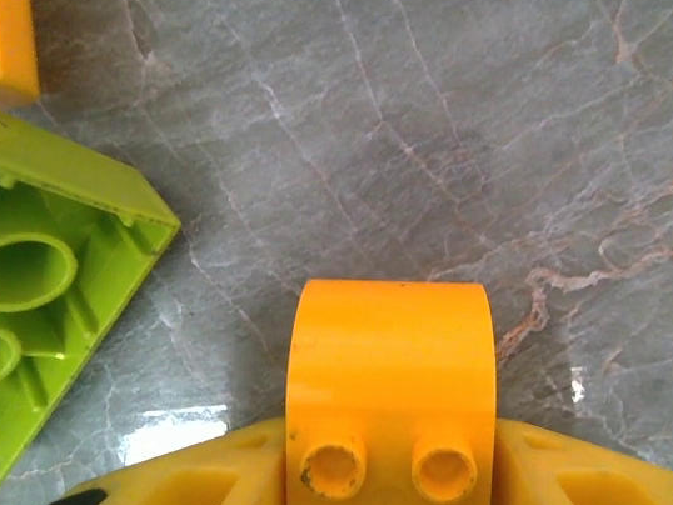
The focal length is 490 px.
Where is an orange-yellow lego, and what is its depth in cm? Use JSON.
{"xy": [389, 393], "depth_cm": 7.3}
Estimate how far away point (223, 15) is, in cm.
8.4
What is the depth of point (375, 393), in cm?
7.3
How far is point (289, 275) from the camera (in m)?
0.090
